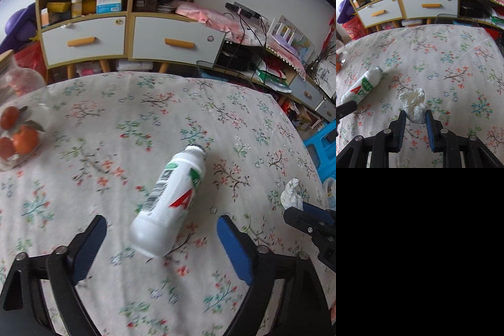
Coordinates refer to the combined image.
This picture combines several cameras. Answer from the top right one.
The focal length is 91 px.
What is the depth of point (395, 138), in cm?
6.8
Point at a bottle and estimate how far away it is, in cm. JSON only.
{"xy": [363, 85], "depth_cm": 15.9}
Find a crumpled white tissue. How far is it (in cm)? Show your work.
Location: (414, 105)
Edges: (410, 91), (418, 123)
Size in the image = √((418 - 410)² + (123 - 91)²) = 33 px
True size ≈ 4.6 cm
Distance from the camera = focal length × true size / size in the image = 91 × 4.6 / 33 = 12.7 cm
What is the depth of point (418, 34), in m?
0.235
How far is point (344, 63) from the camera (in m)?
0.265
